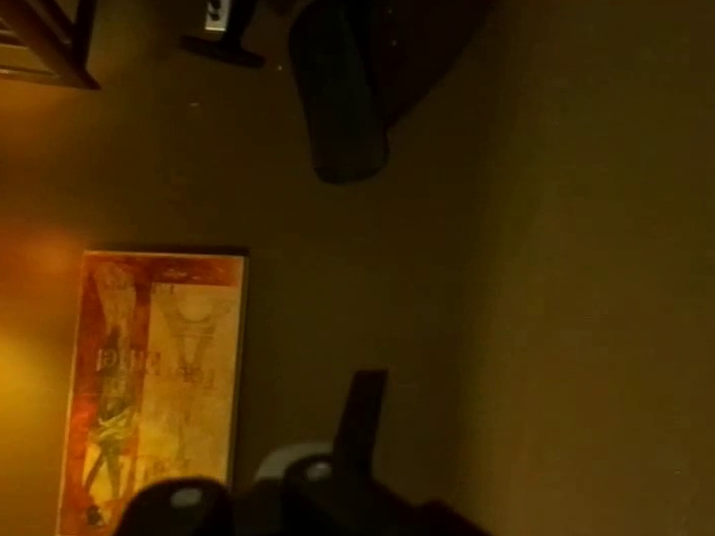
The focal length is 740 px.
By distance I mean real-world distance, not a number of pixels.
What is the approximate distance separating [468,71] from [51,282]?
1.459 m

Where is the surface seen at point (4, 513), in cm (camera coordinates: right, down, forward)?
(-107.2, 75.8, 240.0)

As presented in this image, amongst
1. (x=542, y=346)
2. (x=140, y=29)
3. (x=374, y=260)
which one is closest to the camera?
(x=542, y=346)

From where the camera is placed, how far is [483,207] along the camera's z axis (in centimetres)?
199.1

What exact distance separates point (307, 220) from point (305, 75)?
42.7 centimetres

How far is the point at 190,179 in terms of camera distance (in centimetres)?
242.7

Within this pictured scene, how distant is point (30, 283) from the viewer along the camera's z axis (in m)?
2.507

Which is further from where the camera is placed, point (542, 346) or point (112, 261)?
point (112, 261)

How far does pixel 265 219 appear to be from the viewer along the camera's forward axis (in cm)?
234.1

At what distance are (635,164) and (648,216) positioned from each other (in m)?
0.081

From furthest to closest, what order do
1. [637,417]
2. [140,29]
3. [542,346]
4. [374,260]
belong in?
[140,29]
[374,260]
[542,346]
[637,417]

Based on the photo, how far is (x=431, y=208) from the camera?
7.241 ft

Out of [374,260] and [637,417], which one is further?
[374,260]

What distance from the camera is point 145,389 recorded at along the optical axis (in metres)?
2.346

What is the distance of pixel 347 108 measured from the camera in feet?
6.409

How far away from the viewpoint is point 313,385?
221.9 centimetres

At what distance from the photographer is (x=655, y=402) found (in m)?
0.668

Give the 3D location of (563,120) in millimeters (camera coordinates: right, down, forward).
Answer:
(326, -235, 1159)

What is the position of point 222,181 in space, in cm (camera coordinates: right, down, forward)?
(-40.9, -26.5, 239.8)

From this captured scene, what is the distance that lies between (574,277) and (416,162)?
4.268ft

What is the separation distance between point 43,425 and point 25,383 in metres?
0.145

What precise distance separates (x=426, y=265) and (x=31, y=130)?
1.366m
